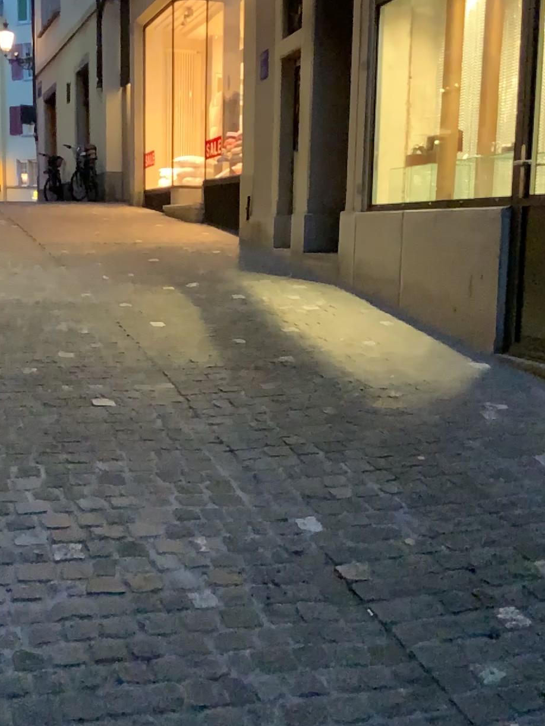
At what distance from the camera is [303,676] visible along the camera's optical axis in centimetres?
228

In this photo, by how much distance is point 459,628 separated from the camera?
258 cm

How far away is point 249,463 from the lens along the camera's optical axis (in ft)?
11.9

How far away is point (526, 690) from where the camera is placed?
231 cm

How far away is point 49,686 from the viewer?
211 cm

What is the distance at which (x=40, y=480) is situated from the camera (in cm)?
325

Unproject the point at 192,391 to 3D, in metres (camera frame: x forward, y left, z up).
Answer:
(4.49, 0.39, -0.14)

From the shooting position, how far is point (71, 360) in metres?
4.88

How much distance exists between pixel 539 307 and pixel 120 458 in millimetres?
2507

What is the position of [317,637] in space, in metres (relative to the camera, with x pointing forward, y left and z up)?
(2.47, -0.11, -0.71)

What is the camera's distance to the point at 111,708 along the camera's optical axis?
6.74 feet

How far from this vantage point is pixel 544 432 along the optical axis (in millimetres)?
4134

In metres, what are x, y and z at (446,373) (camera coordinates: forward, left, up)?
(4.99, -0.91, -0.06)

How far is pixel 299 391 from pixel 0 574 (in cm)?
222

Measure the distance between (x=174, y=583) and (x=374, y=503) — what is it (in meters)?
0.95
